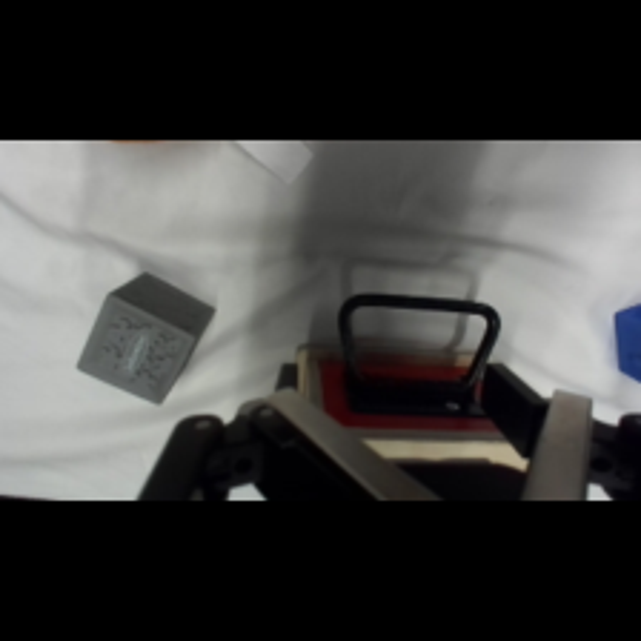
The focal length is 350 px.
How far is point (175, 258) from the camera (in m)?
0.245
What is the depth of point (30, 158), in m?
0.217
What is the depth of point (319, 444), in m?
0.087
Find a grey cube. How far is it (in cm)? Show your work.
Pixel: (144, 333)
Endpoints: (120, 386), (170, 287)
Size in pixels = √((170 − 120)² + (386 − 287)²) = 111 px
Real size ≈ 7.3 cm
Distance from the camera = focal length × real size ÷ size in pixels = 350 × 7.3 ÷ 111 = 23.0 cm
